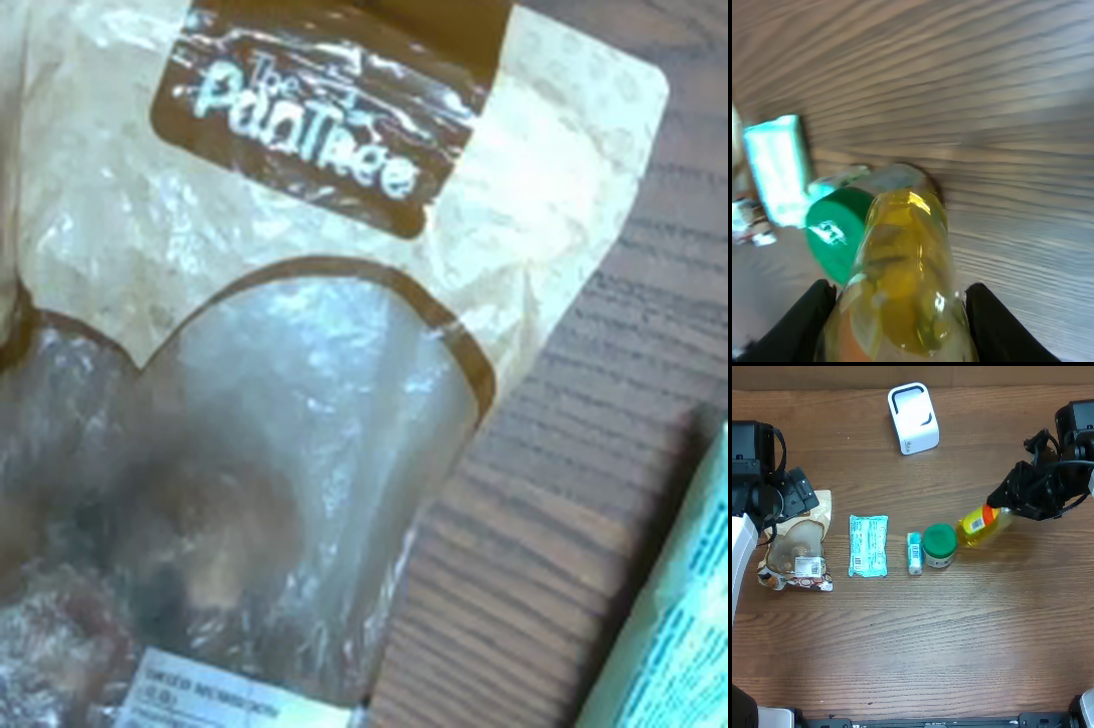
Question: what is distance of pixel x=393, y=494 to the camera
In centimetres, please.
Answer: Approximately 25.8 cm

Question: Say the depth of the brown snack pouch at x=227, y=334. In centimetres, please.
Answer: Approximately 24.6 cm

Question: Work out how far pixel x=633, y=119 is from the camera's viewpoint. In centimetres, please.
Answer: Approximately 27.2 cm

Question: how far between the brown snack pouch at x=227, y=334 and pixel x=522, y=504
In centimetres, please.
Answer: Approximately 8.8 cm

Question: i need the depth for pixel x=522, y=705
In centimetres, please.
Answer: Approximately 28.6 cm

